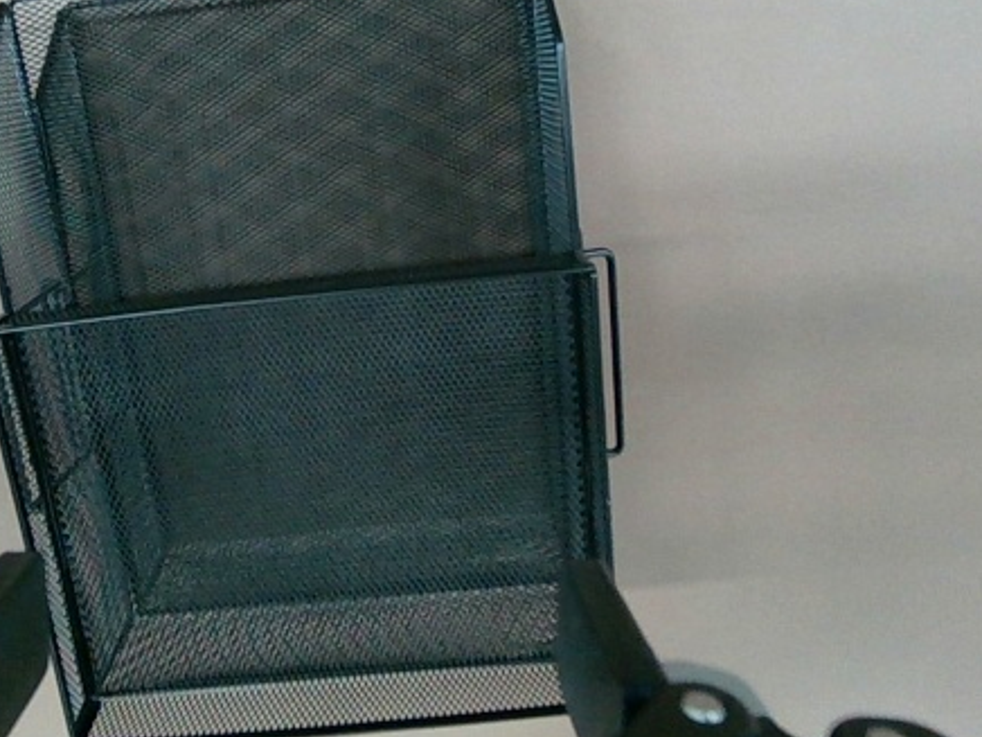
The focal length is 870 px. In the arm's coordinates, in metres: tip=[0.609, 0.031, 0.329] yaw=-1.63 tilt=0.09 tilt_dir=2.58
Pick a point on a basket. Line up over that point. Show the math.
Basket: pixel (298, 285)
Where the gripper would land: (367, 256)
Offset right in the picture ≈ -0.025 m
Offset up in the picture ≈ 0.012 m, after correcting for the viewing angle (in raw pixels, the point is below the landing spot)
Picture right, in the arm's axes = (cos(yaw), sin(yaw)) = (cos(-1.63), sin(-1.63)) = (-0.059, -0.998)
Picture up, in the arm's axes = (-sin(yaw), cos(yaw)) = (0.998, -0.059)
Move = offset right × picture right + offset up × picture up = -0.025 × (-0.059, -0.998) + 0.012 × (0.998, -0.059) = (0.013, 0.024) m
Target = tip + move = (0.609, 0.031) + (0.013, 0.024) = (0.622, 0.055) m
Length of the move = √(0.013² + 0.024²) = 0.027 m
Already lined up (within 0.02 m)? 0.027 ≥ 0.02, so no
